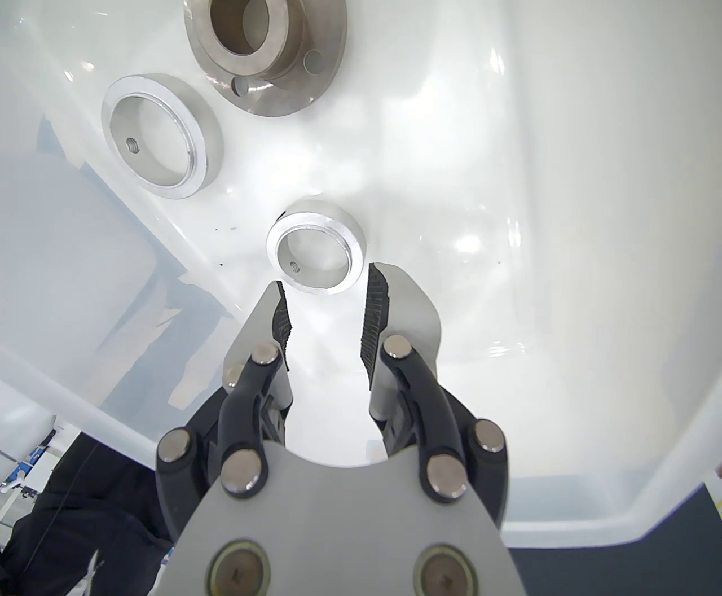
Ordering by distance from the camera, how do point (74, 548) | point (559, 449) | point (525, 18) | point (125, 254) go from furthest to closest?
point (74, 548), point (559, 449), point (125, 254), point (525, 18)

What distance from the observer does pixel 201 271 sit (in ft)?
0.558

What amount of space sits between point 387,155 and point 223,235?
9.8cm

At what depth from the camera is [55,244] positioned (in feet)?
0.579

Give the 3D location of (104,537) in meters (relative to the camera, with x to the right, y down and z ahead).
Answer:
(-0.549, 0.566, 0.546)

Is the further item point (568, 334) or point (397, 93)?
point (568, 334)

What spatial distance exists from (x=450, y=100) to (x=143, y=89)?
11.8 centimetres

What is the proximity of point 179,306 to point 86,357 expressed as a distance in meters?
0.094

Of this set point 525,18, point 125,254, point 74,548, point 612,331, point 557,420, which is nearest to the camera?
point 525,18

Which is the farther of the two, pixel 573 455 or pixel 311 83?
pixel 573 455

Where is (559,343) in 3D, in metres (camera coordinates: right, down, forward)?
(0.132, 0.036, 0.163)

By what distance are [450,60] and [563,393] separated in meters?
0.229

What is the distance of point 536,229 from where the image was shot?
4.73 inches

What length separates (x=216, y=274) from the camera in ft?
0.558

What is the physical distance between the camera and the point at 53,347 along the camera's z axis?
7.22 inches

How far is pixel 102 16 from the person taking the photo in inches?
3.61

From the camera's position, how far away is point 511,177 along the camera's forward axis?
0.356 ft

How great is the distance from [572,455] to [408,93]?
0.360 m

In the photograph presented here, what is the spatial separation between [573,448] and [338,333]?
0.879ft

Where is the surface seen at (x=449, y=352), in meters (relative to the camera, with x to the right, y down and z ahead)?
(0.069, 0.045, 0.185)

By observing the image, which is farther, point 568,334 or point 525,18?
point 568,334

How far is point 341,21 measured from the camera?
3.27 inches

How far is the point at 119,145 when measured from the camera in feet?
0.385
